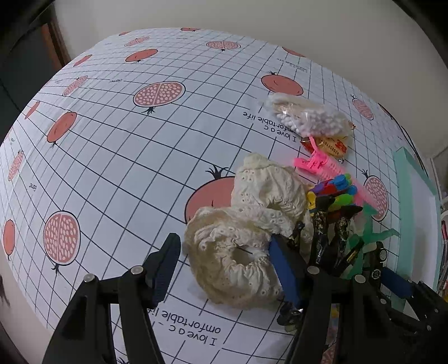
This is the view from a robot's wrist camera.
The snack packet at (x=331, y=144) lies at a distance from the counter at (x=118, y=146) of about 23.3 cm.
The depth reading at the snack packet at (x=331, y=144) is 15.4 cm.
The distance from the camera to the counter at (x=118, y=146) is 16.0 cm.
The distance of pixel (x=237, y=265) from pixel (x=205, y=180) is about 8.0 cm.
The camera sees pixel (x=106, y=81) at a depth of 21.1 cm.
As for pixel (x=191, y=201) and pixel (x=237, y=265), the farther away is pixel (x=191, y=201).
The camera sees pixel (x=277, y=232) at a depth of 11.0 cm.
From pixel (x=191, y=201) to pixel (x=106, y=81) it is 28.9 cm.
